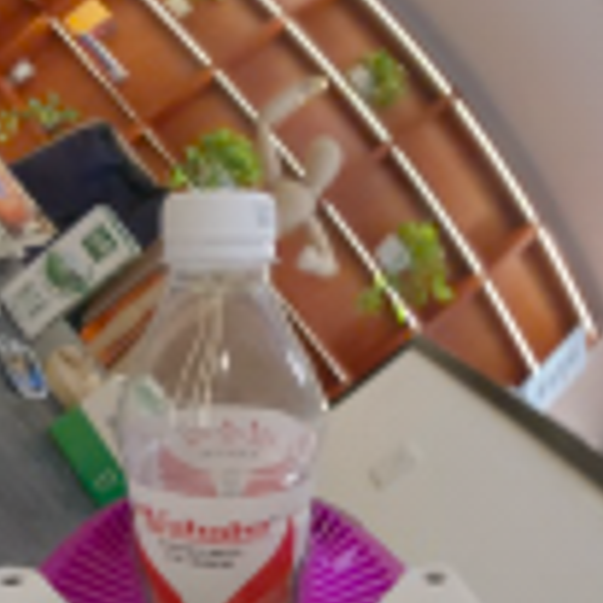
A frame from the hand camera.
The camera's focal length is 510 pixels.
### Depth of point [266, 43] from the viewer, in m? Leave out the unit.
2.26

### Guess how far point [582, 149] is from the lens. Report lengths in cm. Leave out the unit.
198

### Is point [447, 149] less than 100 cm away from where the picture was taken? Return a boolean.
False

